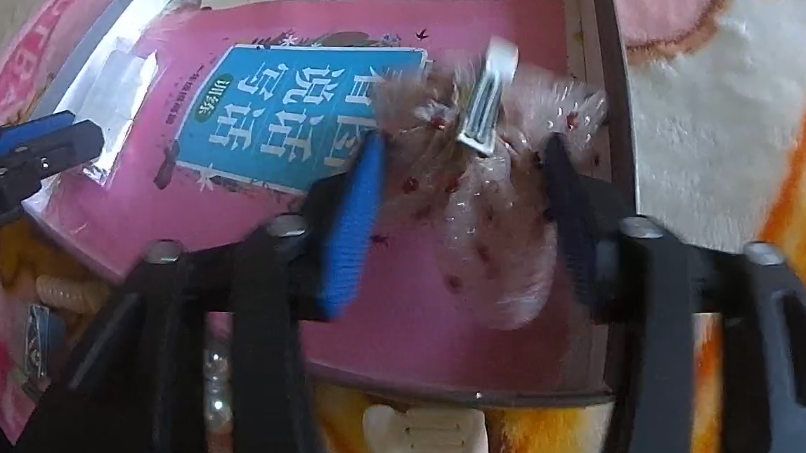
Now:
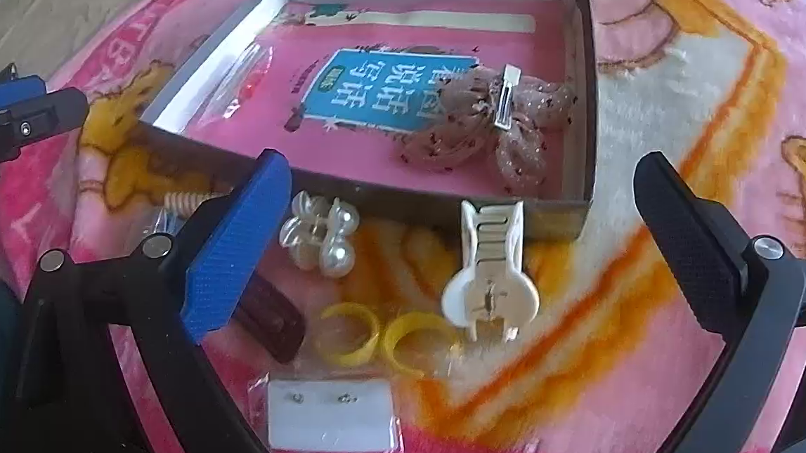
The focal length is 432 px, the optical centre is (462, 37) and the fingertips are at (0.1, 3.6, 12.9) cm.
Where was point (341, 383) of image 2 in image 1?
out of view
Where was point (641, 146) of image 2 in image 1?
[698, 204]
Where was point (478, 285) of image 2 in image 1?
out of view
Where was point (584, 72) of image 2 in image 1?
[600, 67]
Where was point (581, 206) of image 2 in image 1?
[597, 399]
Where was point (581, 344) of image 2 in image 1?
out of view
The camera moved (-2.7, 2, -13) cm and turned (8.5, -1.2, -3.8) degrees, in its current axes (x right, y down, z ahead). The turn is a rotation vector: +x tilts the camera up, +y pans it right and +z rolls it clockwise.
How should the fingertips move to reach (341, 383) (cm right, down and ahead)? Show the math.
Match in image 1: out of view, so can't triangulate
Depth by eye: about 15.3 cm
Right of the camera: about -5.9 cm
Down from the camera: about 16.9 cm
From the fingertips = (right, down, depth) - fingertips = (-5.9, 16.9, 15.3) - (0.1, 3.6, 12.9) = (-6.0, 13.3, 2.4) cm
Between the fingers? no
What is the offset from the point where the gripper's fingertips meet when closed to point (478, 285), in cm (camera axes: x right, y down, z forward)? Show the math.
Match in image 1: out of view, so can't triangulate
Depth by eye: about 15.9 cm
Right of the camera: about 0.7 cm
Down from the camera: about 10.4 cm
From the fingertips = (right, down, depth) - fingertips = (0.7, 10.4, 15.9) - (0.1, 3.6, 12.9) = (0.6, 6.8, 3.0) cm
Between the fingers? no
